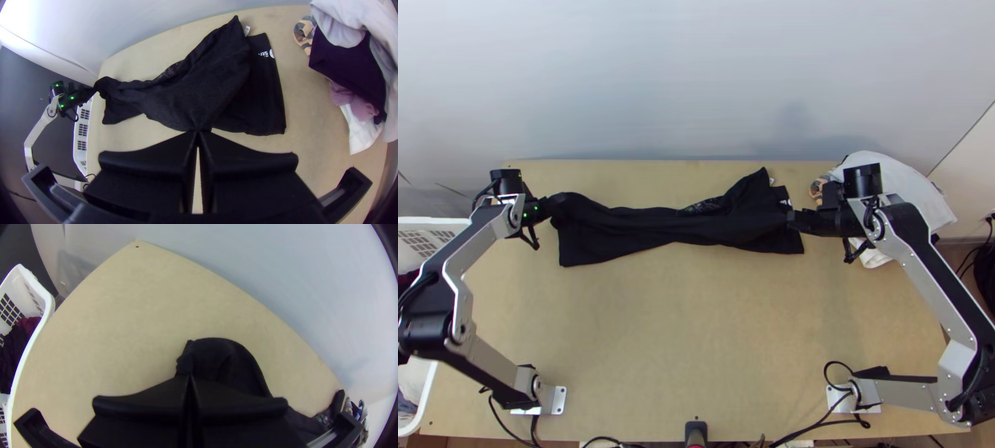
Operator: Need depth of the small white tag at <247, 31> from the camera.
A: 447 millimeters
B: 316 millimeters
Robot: B: 316 millimeters
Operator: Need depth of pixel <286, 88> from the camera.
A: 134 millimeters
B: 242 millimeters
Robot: B: 242 millimeters
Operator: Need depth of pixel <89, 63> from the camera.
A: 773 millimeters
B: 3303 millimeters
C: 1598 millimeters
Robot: A: 773 millimeters
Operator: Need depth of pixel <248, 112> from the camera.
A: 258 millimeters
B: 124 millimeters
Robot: A: 258 millimeters
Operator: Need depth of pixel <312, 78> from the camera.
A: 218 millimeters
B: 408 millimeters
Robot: A: 218 millimeters
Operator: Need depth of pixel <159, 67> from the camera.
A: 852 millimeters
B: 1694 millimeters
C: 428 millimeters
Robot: C: 428 millimeters
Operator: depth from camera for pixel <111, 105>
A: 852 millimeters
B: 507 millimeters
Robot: B: 507 millimeters
